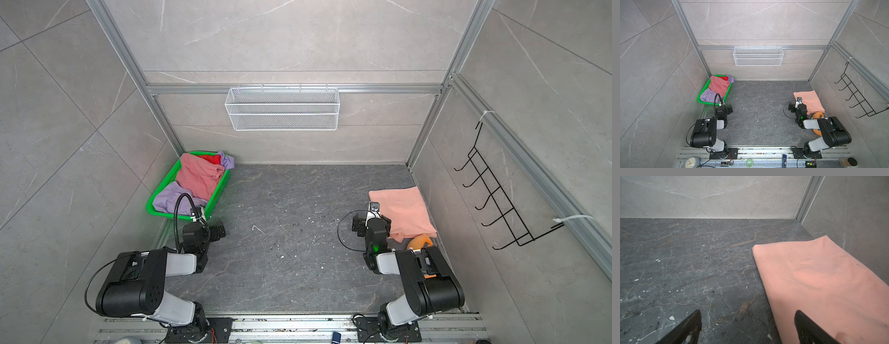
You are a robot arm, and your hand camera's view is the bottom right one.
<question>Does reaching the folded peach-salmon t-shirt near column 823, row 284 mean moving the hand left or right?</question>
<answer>Right.</answer>
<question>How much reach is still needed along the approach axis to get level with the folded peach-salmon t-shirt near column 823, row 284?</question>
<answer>86 millimeters.</answer>
